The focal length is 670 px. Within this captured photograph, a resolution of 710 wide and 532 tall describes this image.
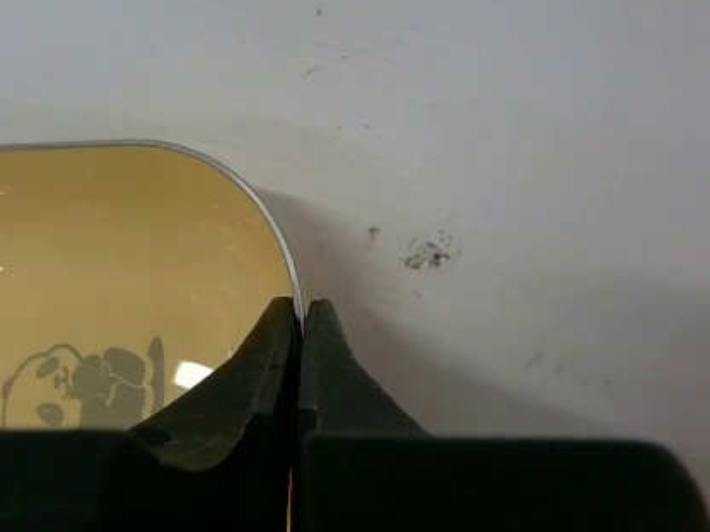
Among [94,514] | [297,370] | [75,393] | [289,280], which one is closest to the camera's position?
[94,514]

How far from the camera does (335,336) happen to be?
0.385ft

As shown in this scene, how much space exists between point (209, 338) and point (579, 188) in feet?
0.334

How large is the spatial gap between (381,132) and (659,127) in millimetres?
72

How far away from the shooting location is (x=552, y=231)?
17.1cm

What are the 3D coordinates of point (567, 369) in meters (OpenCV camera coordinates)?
(0.051, 0.025, 0.163)

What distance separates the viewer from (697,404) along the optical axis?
15.8 cm

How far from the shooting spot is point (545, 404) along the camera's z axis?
0.532 feet

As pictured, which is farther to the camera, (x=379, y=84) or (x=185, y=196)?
(x=379, y=84)

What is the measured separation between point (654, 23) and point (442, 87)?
0.060m

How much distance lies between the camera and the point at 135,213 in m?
0.171

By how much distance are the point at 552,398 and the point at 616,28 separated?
0.101 m

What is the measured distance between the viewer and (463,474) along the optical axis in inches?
1.29

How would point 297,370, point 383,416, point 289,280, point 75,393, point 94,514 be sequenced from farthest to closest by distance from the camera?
1. point 75,393
2. point 289,280
3. point 297,370
4. point 383,416
5. point 94,514

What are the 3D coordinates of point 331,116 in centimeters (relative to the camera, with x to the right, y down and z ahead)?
(-0.7, -4.2, 18.5)

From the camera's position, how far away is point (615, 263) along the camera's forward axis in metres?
0.167

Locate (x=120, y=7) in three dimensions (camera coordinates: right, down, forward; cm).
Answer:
(-7.3, -8.1, 20.2)

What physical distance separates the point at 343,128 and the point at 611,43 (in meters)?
0.076

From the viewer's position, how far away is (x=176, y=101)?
0.192 m

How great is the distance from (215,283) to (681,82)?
0.132 meters

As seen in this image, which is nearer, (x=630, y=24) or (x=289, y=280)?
(x=289, y=280)

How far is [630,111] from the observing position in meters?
0.175

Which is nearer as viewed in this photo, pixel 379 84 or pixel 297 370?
pixel 297 370
